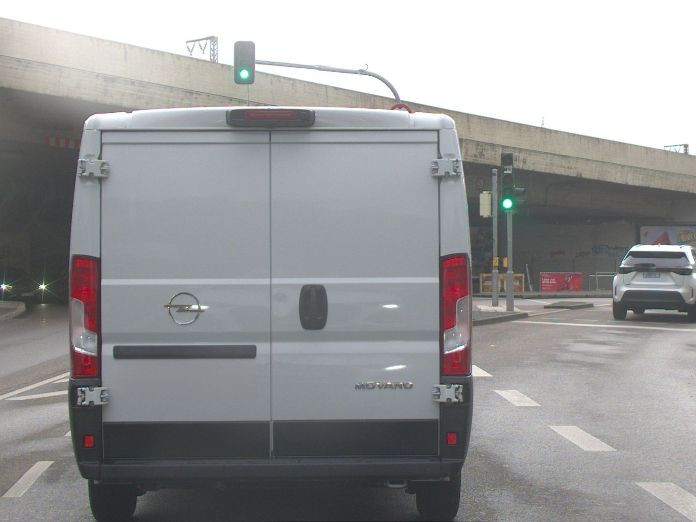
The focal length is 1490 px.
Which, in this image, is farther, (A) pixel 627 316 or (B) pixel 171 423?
(A) pixel 627 316

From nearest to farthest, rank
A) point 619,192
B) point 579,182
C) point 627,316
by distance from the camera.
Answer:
point 627,316 < point 579,182 < point 619,192

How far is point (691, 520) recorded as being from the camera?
8390 mm

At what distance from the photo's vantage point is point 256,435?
7249 mm

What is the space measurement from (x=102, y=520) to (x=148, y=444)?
0.61m

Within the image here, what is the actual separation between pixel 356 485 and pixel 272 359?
731 millimetres

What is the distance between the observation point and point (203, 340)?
23.8 feet

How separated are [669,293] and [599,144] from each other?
3172 centimetres

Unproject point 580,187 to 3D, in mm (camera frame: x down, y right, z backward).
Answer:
(-3176, 10073, -64433)

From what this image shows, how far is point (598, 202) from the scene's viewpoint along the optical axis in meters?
65.8

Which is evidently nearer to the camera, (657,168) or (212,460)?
(212,460)

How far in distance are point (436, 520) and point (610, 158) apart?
54.8 meters

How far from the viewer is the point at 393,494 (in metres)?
7.33

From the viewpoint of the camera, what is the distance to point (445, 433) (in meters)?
7.27

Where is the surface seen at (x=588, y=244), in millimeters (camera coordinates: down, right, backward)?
(-787, 11629, -72061)

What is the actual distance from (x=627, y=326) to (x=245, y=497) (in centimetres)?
2138

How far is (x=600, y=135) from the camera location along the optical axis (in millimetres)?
60904

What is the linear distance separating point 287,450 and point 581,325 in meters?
20.9

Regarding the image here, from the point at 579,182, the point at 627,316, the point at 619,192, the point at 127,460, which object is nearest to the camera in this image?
the point at 127,460

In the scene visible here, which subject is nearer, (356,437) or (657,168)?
(356,437)

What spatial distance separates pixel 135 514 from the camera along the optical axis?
7718 mm

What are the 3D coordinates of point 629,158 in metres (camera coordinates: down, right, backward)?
(-4.28, 11.84, -62.54)

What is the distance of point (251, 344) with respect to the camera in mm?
7298
